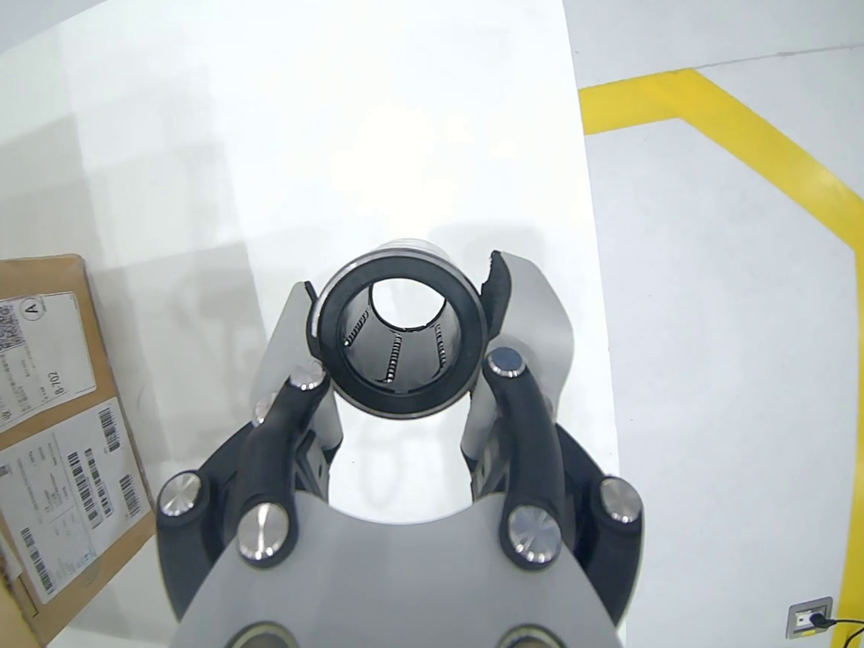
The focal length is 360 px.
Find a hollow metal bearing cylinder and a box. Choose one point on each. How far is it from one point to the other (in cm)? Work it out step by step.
Hollow metal bearing cylinder: at (387, 369), depth ≈ 11.2 cm
Box: at (39, 435), depth ≈ 21.5 cm
Difference in the image plane ≈ 23.9 cm
Depth difference = 21.5 - 11.2 = 10.3 cm
Total distance = √(difference in the image plane² + depth difference²) = √(23.9² + 10.3²) = 26.0 cm
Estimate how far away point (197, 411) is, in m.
0.271
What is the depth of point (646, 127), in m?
0.729
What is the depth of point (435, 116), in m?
0.217
